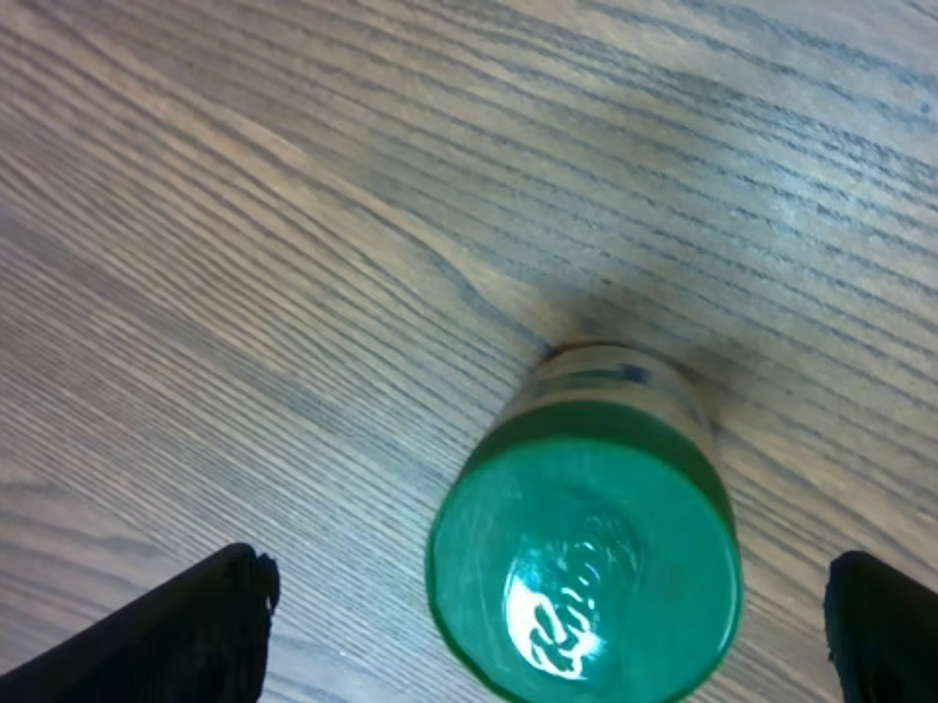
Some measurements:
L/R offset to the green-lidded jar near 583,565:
Right 0.4 cm
